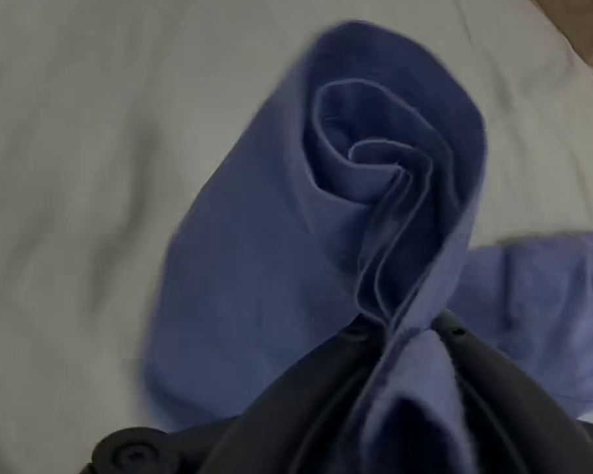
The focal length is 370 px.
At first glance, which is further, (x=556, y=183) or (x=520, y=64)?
(x=520, y=64)

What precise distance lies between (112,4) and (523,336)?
0.522 meters

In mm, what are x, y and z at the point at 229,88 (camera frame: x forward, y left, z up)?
(324, 67, 131)

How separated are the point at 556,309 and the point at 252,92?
1.107 ft

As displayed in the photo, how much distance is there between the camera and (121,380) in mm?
216

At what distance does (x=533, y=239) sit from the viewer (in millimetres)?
314

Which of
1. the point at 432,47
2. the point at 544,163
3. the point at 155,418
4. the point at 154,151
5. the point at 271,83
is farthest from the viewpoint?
the point at 432,47

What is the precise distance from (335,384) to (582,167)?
0.509 meters

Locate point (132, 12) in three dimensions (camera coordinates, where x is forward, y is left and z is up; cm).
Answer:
(34.1, 19.9, 22.6)

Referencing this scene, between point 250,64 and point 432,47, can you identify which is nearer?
point 250,64

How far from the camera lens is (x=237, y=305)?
0.712 feet

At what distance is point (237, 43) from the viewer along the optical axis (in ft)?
1.151

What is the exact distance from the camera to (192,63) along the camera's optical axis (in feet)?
1.075

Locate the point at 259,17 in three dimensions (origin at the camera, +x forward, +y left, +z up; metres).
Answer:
(0.377, 0.055, 0.244)

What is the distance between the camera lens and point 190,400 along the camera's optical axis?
209 millimetres

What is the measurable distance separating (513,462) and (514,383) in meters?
0.021

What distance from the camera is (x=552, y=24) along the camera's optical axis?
2.088 feet

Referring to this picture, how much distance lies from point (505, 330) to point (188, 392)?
0.752 feet

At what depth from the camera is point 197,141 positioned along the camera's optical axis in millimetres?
296

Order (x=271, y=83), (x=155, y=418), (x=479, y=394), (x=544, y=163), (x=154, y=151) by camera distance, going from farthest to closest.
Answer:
(x=544, y=163) > (x=271, y=83) > (x=154, y=151) > (x=155, y=418) > (x=479, y=394)

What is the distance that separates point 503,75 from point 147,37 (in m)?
0.480

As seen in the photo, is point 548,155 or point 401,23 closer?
point 548,155

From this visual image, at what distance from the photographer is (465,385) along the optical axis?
75 mm
